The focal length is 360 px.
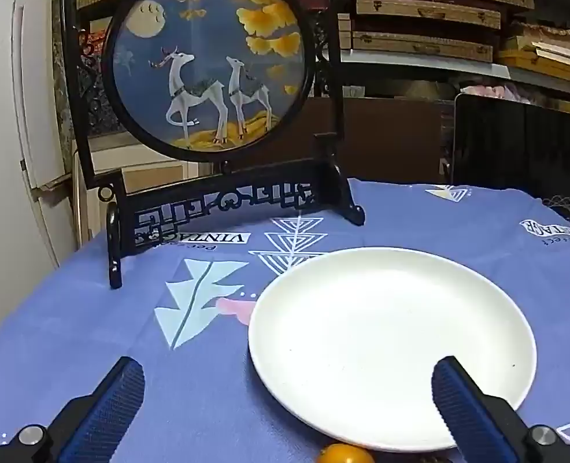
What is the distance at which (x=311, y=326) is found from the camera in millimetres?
323

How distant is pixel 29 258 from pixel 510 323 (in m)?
1.511

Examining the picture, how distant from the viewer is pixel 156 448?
21.3 cm

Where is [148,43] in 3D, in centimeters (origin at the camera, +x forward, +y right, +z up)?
(40.2, -18.0, 25.5)

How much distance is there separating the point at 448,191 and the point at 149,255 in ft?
1.889

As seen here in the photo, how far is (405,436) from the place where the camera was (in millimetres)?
207

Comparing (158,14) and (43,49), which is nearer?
(158,14)

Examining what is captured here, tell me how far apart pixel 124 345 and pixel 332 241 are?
310mm

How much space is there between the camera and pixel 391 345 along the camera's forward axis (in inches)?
11.73

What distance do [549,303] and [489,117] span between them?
938 mm

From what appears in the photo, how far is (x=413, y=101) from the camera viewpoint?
3.720ft

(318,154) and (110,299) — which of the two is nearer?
(110,299)

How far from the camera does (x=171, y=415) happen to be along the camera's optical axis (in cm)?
24.2

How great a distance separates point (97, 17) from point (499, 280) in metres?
1.813

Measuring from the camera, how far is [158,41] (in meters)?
0.406

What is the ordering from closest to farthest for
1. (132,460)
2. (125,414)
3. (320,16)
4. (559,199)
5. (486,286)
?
(125,414) < (132,460) < (486,286) < (320,16) < (559,199)

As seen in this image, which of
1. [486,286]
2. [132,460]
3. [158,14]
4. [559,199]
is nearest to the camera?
[132,460]

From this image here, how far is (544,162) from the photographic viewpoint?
1.027 metres

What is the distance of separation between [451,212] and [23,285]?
4.749 ft

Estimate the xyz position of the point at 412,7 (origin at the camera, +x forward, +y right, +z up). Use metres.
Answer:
(0.992, 0.431, 0.782)

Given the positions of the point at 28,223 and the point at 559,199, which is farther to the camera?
the point at 28,223

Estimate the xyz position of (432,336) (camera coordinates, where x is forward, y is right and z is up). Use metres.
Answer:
(0.302, 0.138, -0.096)

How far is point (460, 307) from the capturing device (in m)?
0.330
